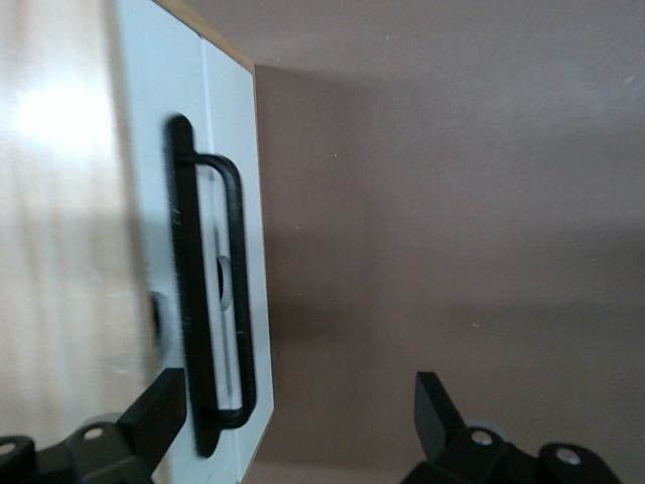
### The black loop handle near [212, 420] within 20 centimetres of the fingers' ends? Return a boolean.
True

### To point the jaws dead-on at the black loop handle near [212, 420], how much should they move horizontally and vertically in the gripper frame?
5.6 centimetres to the left and 4.4 centimetres down

